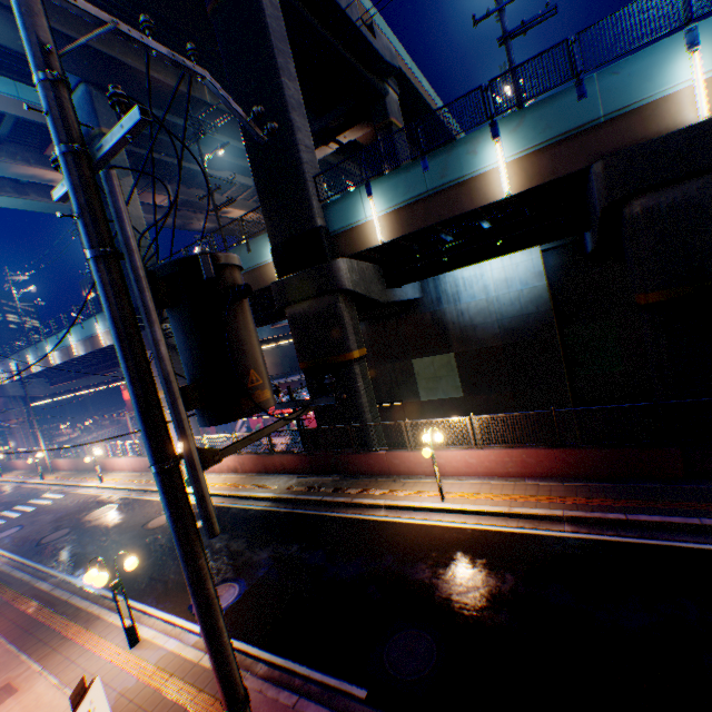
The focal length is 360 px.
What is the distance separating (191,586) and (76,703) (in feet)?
15.8

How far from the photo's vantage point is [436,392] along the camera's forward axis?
2459 cm

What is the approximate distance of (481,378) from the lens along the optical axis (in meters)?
22.9

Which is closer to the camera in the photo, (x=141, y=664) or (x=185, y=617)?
(x=141, y=664)

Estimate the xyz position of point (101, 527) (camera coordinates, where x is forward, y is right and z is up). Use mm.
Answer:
(16906, -12072, -8163)

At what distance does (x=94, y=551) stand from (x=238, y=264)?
1716 cm

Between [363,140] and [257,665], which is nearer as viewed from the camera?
[257,665]

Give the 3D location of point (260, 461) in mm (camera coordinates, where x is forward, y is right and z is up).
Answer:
(18125, -4843, -5353)

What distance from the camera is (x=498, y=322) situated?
71.3 ft

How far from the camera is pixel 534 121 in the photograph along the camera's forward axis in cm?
1168

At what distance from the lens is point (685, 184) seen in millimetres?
9703

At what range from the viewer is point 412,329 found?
80.7 ft

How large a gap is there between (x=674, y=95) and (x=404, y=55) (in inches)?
1108

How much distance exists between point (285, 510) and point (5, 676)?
8103 millimetres

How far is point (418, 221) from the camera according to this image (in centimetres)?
1420

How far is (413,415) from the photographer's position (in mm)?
25828

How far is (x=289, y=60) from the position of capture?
1596cm

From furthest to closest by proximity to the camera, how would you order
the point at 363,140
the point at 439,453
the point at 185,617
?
the point at 363,140 → the point at 439,453 → the point at 185,617

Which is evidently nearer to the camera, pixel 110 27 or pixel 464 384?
pixel 110 27

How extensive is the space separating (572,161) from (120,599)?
1973cm

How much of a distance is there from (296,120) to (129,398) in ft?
195

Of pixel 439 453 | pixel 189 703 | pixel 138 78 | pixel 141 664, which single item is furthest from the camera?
pixel 138 78

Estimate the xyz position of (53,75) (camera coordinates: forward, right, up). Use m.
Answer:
(2.71, -2.30, 2.14)
